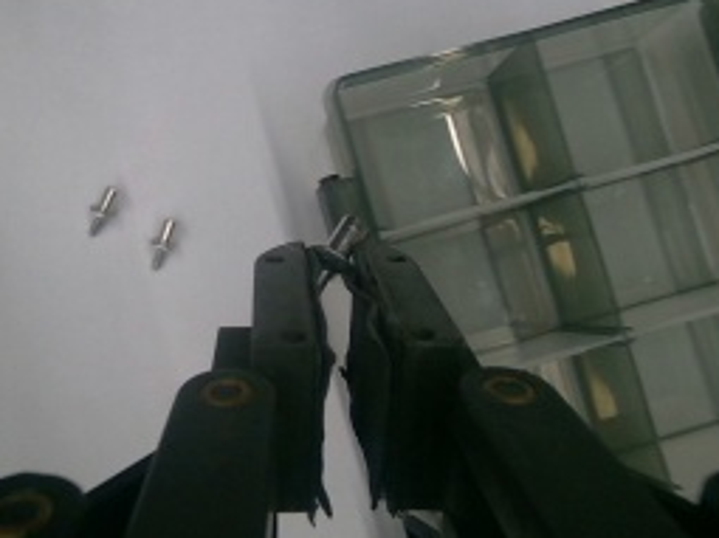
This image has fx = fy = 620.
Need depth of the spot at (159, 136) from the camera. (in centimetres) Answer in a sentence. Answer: The camera sees the spot at (159, 136) at a depth of 21.5 centimeters.
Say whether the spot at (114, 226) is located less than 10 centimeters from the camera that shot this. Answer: No
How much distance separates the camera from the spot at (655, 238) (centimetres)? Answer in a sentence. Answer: The spot at (655, 238) lies at roughly 24.1 centimeters from the camera.
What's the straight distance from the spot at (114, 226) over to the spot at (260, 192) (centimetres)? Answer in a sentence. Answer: A straight line from the spot at (114, 226) to the spot at (260, 192) would be 5.4 centimeters long.
